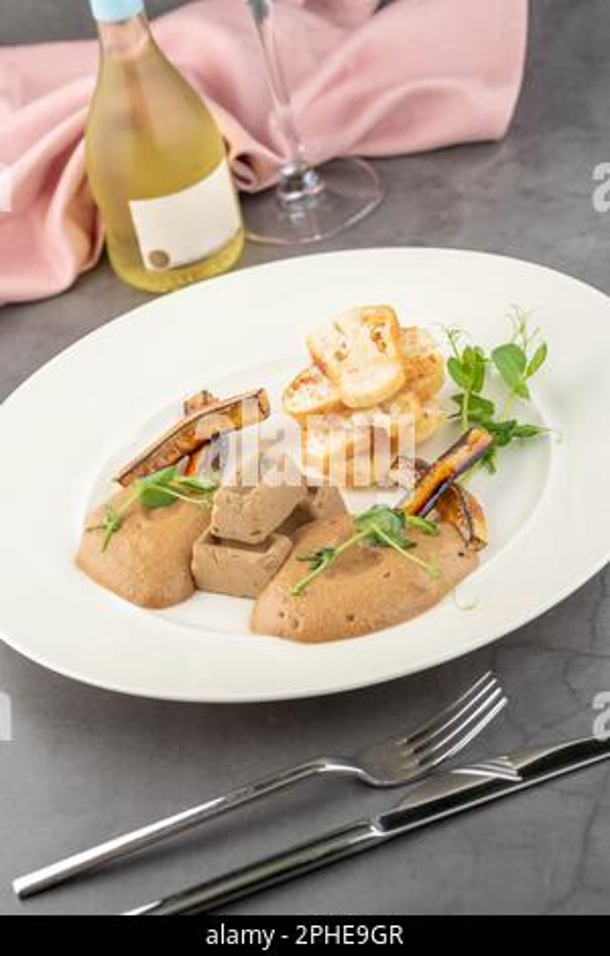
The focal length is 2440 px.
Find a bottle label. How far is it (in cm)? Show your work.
Position in the image: (188, 222)
Edges: (141, 251), (234, 194)
Apparent size = sqrt((234 - 141)**2 + (251 - 194)**2) = 109 px
Physical size ~ 5.0 cm
Distance from the camera = focal length * physical size / apparent size = 2440 * 5.0 / 109 = 111.9 cm
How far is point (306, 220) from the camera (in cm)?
118.6
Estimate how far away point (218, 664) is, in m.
0.874
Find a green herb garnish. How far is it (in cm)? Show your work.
Position in the image: (509, 373)
Edges: (489, 470), (513, 306)
Apparent size = sqrt((513 - 489)**2 + (470 - 306)**2) = 166 px
Physical size ~ 6.6 cm
Distance from the camera = focal length * physical size / apparent size = 2440 * 6.6 / 166 = 97.0 cm
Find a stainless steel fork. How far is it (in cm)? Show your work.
Position in the image: (362, 767)
Edges: (13, 885), (505, 702)
Apparent size = sqrt((505 - 13)**2 + (885 - 702)**2) = 525 px
Physical size ~ 18.3 cm
Distance from the camera = focal length * physical size / apparent size = 2440 * 18.3 / 525 = 85.1 cm
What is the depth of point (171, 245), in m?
1.124
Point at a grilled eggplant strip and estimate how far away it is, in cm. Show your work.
Position in the image: (198, 434)
Edges: (116, 479), (265, 395)
Apparent size = sqrt((265 - 116)**2 + (479 - 395)**2) = 171 px
Physical size ~ 6.8 cm
Distance from the camera = focal length * physical size / apparent size = 2440 * 6.8 / 171 = 97.0 cm
